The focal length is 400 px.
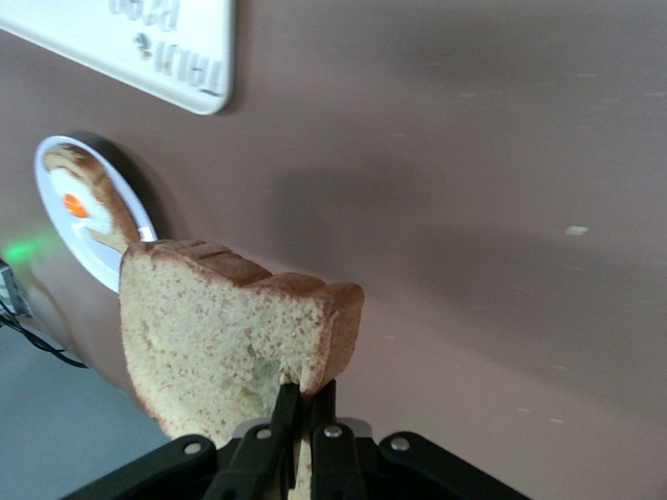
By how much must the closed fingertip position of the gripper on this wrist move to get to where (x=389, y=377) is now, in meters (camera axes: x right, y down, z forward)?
(0.066, 0.069, 0.249)

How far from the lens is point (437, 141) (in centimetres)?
27.7

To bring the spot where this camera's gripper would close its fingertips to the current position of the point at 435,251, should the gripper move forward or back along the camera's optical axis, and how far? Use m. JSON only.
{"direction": "forward", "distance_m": 0.154}

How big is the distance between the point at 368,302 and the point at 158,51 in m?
0.296

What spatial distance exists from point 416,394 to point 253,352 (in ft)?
0.942

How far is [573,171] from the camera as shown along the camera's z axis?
9.60 inches

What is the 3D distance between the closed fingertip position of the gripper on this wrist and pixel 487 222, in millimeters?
188

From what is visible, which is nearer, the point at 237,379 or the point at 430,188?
the point at 237,379

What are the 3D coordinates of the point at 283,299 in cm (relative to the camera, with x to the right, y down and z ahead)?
(-1.9, 1.8, 15.1)

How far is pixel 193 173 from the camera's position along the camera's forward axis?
41.6 cm

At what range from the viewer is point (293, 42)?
0.295m

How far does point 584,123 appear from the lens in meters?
0.230

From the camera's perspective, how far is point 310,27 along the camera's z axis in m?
0.284

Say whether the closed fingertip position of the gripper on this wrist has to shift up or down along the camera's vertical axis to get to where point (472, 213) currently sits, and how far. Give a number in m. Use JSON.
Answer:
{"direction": "up", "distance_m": 0.087}

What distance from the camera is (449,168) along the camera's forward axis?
0.281 m

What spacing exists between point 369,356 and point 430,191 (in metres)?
0.195

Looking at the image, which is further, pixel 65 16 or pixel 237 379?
pixel 65 16

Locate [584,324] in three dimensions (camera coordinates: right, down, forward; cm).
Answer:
(17.7, 5.2, 28.5)

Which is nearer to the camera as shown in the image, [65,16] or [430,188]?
[430,188]

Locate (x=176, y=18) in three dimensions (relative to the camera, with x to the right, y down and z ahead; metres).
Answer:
(-0.132, -0.194, 0.332)

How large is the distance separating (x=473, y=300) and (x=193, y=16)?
12.66 inches

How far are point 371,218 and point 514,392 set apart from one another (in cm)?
19.3

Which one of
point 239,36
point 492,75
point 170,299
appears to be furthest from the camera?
point 239,36

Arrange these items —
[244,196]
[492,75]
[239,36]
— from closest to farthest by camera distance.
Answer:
[492,75] → [239,36] → [244,196]

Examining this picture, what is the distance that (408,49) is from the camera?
0.848 feet

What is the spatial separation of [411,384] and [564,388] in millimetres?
138

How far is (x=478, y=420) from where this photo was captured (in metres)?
0.379
